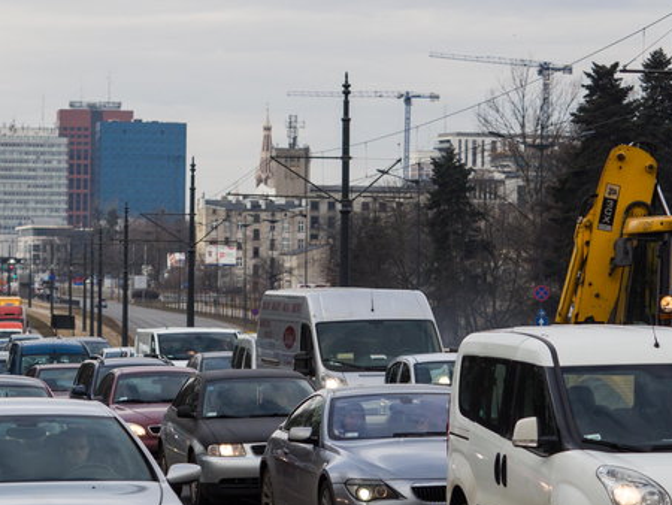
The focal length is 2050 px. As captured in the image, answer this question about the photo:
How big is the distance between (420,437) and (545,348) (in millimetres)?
4476

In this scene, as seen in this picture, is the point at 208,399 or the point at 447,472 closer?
the point at 447,472

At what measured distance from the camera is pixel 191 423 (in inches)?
901

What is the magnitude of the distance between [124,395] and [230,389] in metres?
5.24

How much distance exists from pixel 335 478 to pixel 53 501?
548 cm

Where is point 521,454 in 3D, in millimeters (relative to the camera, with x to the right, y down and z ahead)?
(1185, 1289, 13034)

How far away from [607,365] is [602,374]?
2.7 inches

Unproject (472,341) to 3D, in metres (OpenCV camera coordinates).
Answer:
(0.98, 0.64, 14.75)

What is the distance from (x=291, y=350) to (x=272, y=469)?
15.1 m

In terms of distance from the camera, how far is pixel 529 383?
521 inches

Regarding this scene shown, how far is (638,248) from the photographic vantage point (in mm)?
21312

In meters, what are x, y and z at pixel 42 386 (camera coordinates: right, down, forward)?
(-3.00, 1.36, 20.84)

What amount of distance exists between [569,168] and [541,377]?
62.7 metres

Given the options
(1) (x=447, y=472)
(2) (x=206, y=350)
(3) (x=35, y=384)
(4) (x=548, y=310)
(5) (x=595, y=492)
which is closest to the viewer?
(5) (x=595, y=492)

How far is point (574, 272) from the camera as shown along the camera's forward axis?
24.2 meters

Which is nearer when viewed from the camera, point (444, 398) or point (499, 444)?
point (499, 444)

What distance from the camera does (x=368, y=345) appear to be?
109 ft

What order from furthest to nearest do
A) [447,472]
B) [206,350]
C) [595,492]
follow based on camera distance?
[206,350], [447,472], [595,492]

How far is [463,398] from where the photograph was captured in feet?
47.7

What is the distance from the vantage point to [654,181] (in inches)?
963

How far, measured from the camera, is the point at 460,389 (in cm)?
1464

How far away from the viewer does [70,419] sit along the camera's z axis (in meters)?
12.6

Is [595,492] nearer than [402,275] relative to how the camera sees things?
Yes
